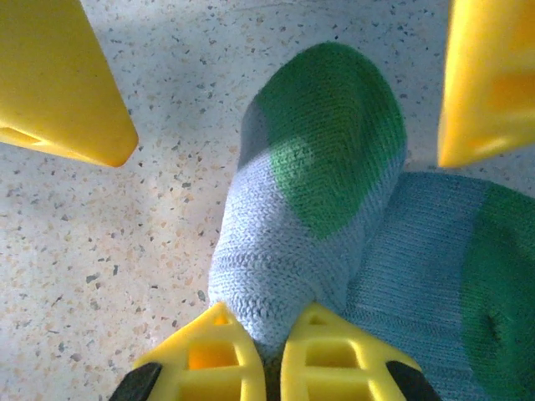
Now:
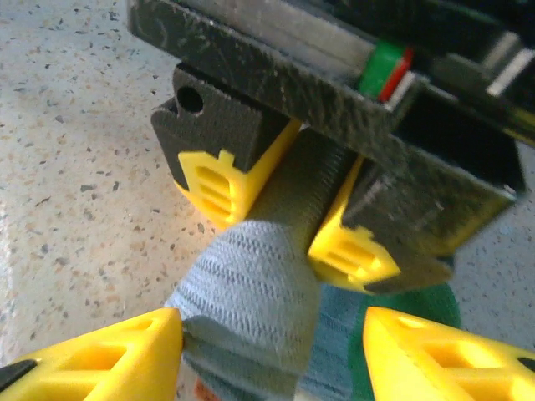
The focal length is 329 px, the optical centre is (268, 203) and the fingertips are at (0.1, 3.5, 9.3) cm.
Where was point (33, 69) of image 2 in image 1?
[43, 179]
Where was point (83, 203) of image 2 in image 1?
[89, 294]
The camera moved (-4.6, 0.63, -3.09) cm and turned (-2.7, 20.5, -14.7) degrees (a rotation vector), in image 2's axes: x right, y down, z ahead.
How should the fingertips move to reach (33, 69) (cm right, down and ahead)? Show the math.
In image 1: (43, 179)
Lens distortion: small
Corrected for the turn = (43, 179) rotated by (2.7, -20.5, 14.7) degrees = (-177, 49)
Shift in x = -177 - 33 = -210 px
Pixels from centre = -177 - 268 = -445 px
Depth = (focal length · move right - pixels from centre · move ahead) / shift = (329 · (-4.6) - (-445) · (-3.09)) / (-210) = (-1513.4 - 1375.05) / (-210) = -2888.45 / (-210) = 13.8 cm
Right of the camera ≈ -10.0 cm
Down from the camera ≈ -5.7 cm
From the fingertips = (right, down, depth) - fingertips = (-10.0, -5.7, 13.8) - (0.1, 3.5, 9.3) = (-10.1, -9.2, 4.5) cm
Between the fingers? no
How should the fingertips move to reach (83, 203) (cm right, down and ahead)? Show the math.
In image 1: (89, 294)
Lens distortion: small
Corrected for the turn = (89, 294) rotated by (2.7, -20.5, 14.7) degrees = (-131, 223)
Shift in x = -131 - 83 = -214 px
Pixels from centre = -131 - 268 = -399 px
Depth = (focal length · move right - pixels from centre · move ahead) / shift = (329 · (-4.6) - (-399) · (-3.09)) / (-214) = (-1513.4 - 1232.91) / (-214) = -2746.31 / (-214) = 12.8 cm
Right of the camera = (x - centre x) · depth / focal length = (83 - 268) · 12.8 / 329 = -7.2 cm
Down from the camera = (y - centre y) · depth / focal length = (203 - 203) · 12.8 / 329 = 0.0 cm
From the fingertips = (right, down, depth) - fingertips = (-7.2, 0.0, 12.8) - (0.1, 3.5, 9.3) = (-7.3, -3.5, 3.5) cm
Between the fingers? no
